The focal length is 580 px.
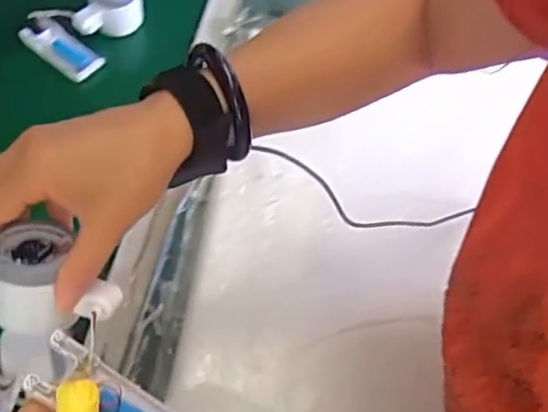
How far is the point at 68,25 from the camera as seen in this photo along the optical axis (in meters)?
0.700

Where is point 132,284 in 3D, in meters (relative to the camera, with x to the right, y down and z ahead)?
(-0.134, 0.074, 0.528)

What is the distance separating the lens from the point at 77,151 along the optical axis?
30.9cm

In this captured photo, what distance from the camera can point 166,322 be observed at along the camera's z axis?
529 mm

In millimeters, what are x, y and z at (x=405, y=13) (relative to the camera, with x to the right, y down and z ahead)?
(76, -112, 395)

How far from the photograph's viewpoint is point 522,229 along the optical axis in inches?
12.66

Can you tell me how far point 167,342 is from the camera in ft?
1.707

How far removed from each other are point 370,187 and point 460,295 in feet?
0.919

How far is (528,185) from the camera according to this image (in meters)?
0.318

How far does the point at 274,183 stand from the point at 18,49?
36.8cm

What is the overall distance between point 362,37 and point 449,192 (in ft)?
1.025

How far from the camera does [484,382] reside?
324mm

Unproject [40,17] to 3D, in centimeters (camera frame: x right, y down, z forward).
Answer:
(-27.6, -21.4, 69.5)

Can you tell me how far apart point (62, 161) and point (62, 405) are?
130 millimetres

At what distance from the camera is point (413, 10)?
15.55 inches

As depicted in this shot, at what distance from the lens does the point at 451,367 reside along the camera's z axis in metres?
0.358

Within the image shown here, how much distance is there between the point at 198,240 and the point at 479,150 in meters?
0.309

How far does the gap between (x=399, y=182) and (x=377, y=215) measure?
4.0 cm
